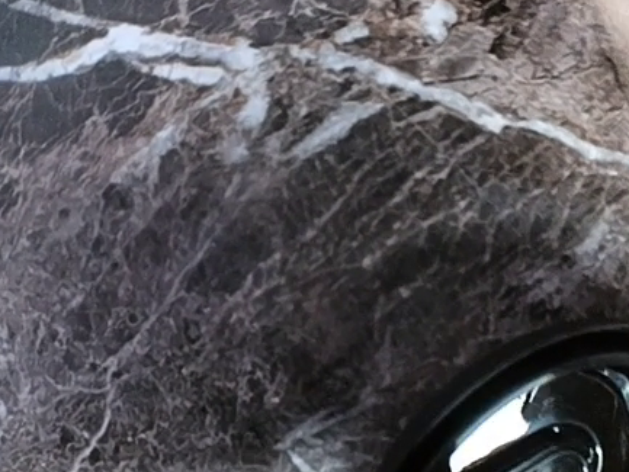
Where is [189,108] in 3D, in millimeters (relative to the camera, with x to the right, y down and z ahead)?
(-26, -26, 98)

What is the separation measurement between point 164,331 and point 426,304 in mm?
56

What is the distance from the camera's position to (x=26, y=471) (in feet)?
0.356

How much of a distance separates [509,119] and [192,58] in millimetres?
67

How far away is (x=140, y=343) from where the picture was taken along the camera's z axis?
0.103 m

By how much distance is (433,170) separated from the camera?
98 mm

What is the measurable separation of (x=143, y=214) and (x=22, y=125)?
0.037m

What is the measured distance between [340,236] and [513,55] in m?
0.053

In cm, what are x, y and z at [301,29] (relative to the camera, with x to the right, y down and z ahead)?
(-0.3, -4.2, 9.5)

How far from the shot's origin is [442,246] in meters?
0.100

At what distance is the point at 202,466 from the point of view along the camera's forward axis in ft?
0.350

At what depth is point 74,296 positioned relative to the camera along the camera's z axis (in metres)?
0.103

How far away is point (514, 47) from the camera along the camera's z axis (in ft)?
0.310

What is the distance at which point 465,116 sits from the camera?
9.7cm

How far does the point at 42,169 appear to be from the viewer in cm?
10.0

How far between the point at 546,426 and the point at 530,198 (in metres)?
0.051

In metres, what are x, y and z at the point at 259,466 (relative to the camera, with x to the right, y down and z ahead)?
(-0.013, 0.053, 0.106)

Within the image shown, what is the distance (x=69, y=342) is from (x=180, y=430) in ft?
0.108
